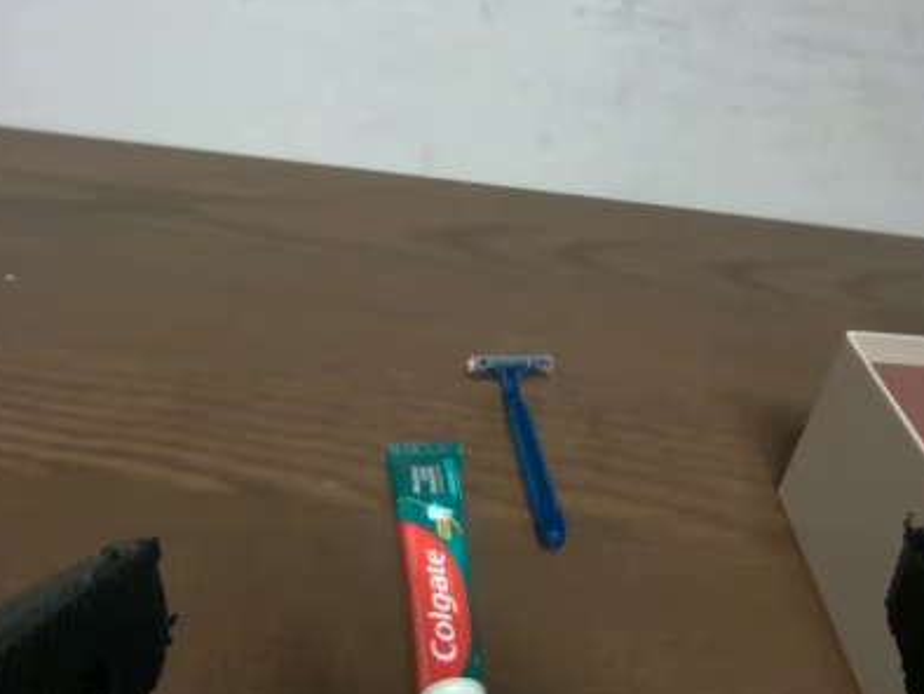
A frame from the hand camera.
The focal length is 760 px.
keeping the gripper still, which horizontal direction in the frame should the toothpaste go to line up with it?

right

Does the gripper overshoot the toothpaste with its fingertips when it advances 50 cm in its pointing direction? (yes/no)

yes

